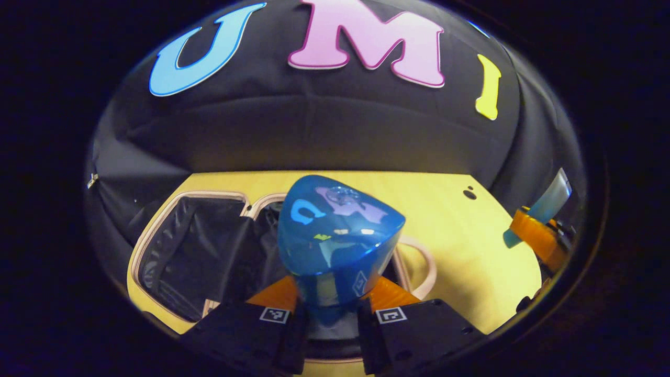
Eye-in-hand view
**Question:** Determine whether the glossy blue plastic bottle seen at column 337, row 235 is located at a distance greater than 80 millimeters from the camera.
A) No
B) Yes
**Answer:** A

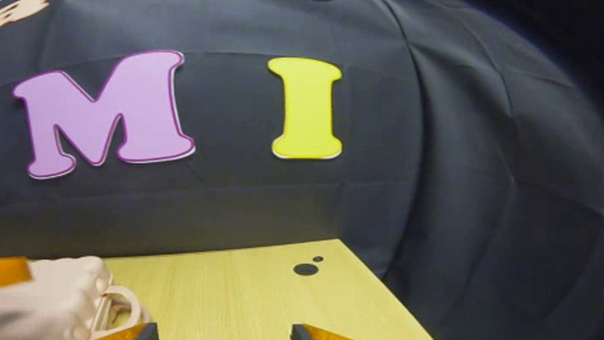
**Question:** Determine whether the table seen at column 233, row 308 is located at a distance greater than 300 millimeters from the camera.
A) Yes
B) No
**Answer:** A

